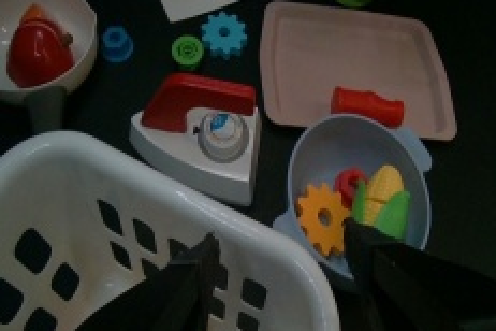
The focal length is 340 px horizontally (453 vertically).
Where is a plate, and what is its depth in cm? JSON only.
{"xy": [305, 50], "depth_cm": 44.7}
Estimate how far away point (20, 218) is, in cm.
20.8
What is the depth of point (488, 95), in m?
0.453
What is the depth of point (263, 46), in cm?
42.9
